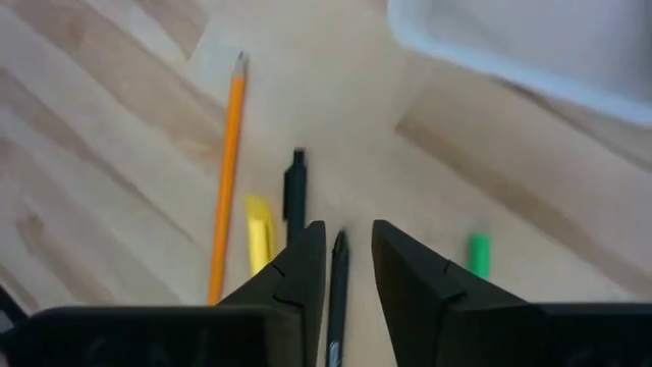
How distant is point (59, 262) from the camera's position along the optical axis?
0.275 metres

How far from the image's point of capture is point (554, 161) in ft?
0.476

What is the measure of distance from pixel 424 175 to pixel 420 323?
0.344ft

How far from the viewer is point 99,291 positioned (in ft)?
0.859

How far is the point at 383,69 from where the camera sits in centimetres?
16.6

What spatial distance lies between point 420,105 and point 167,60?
0.159 metres

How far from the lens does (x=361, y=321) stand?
0.187 m

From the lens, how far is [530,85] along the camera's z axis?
5.69 inches

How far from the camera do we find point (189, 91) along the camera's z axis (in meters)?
0.207

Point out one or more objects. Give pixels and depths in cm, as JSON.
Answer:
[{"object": "dark pen", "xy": [336, 296], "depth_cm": 18.2}]

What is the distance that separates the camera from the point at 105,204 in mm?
246

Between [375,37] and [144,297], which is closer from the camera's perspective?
[375,37]

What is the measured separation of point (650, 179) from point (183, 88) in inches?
9.46

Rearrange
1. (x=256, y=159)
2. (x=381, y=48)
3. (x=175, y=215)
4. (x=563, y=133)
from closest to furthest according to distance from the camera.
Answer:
(x=563, y=133)
(x=381, y=48)
(x=256, y=159)
(x=175, y=215)

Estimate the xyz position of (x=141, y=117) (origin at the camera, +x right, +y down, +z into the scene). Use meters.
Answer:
(-0.122, -0.044, 0.223)

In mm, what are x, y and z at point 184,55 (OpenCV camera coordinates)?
(-85, -79, 205)

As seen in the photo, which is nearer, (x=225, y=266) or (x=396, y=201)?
(x=396, y=201)

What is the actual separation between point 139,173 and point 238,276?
0.101 m
